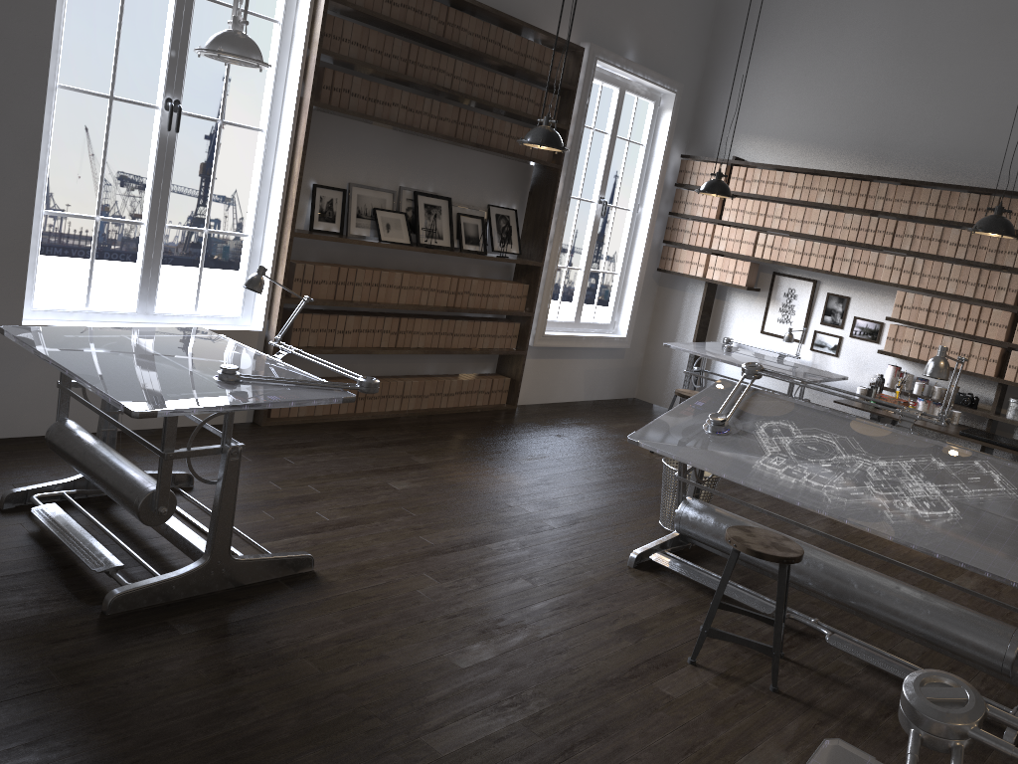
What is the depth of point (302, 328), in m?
5.799
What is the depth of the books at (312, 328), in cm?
588.8
